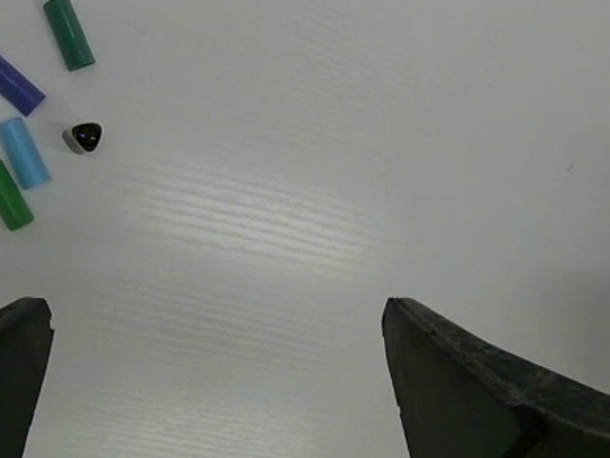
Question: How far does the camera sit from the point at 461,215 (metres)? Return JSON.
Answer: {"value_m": 0.383}

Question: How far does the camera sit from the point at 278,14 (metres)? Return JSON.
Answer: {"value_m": 0.315}

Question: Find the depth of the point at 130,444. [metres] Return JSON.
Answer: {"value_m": 0.292}

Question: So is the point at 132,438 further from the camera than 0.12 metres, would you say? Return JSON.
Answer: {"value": true}

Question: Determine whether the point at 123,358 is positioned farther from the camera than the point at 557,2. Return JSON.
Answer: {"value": false}

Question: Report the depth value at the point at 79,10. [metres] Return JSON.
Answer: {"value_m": 0.267}

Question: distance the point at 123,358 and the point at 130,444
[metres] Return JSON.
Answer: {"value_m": 0.044}

